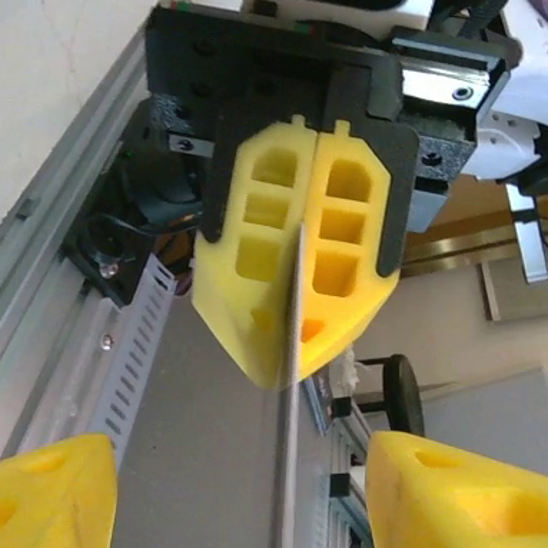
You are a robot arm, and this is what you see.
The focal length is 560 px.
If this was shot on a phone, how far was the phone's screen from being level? 68°
